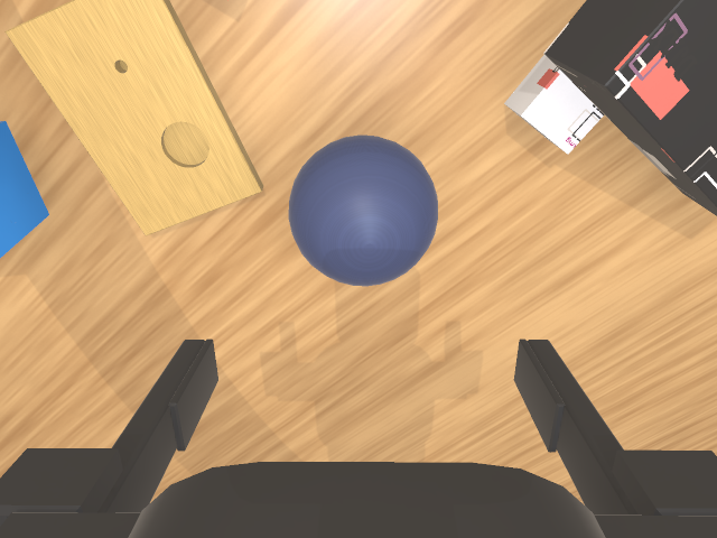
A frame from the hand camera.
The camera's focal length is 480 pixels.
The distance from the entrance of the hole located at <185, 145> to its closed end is 4 millimeters.
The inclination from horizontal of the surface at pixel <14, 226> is 90°.
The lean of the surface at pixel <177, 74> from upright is 90°.
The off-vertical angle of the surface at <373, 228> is 78°.
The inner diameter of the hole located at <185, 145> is 21 millimeters.
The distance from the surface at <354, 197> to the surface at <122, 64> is 120 millimeters.
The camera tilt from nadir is 32°.
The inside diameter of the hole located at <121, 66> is 5 millimeters.
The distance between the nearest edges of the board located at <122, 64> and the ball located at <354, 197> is 21 millimeters.
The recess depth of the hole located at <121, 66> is 6 millimeters.
